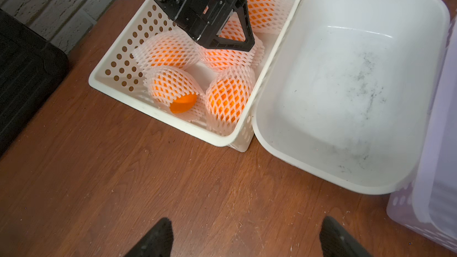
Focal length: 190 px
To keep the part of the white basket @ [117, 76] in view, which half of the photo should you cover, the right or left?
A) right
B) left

A)

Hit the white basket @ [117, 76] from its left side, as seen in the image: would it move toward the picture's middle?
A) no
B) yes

B)

